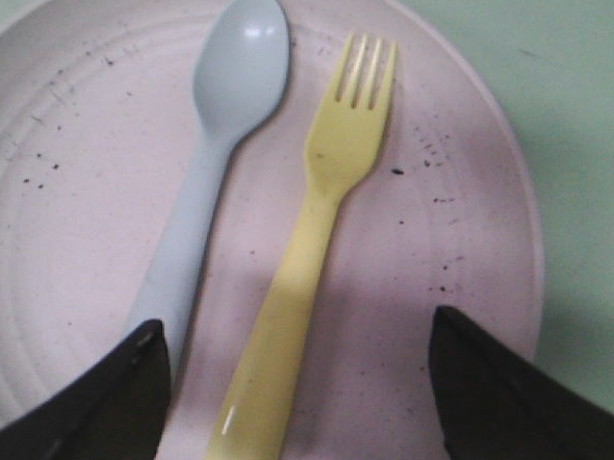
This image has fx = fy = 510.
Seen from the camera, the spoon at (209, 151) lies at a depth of 18.1 centimeters.
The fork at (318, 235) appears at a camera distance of 17.2 centimeters.
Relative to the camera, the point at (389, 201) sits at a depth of 18.5 centimeters.
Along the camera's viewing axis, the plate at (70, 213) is 18.0 centimeters out.
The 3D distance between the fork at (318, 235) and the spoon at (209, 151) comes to 5.0 centimeters.
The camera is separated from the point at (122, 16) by 18.7 centimeters.
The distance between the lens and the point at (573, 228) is 18.5 centimeters.
